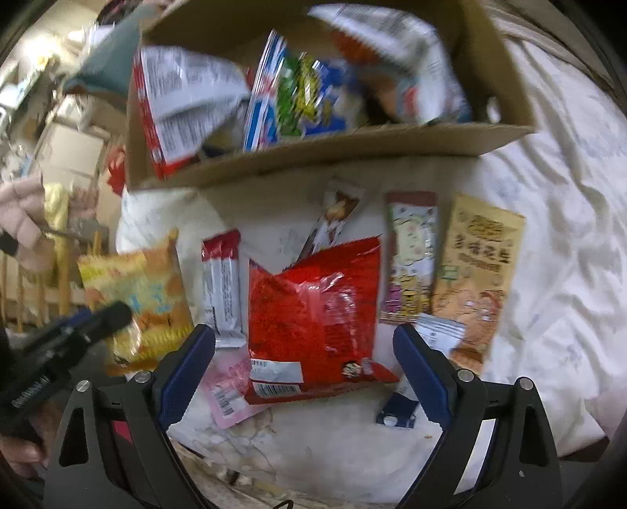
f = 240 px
<question>Looking at this photo, would you say the spot at pixel <247, 225> is nearer to the camera than the spot at pixel <498, 164>?</question>
<answer>no</answer>
<question>Tell me if the spot at pixel <267, 421> is beyond 40 cm from the camera.</question>
<answer>no</answer>
<question>How far back from the lens is the spot at pixel <479, 120> (cm)? Digits only.</question>
<answer>12.1</answer>
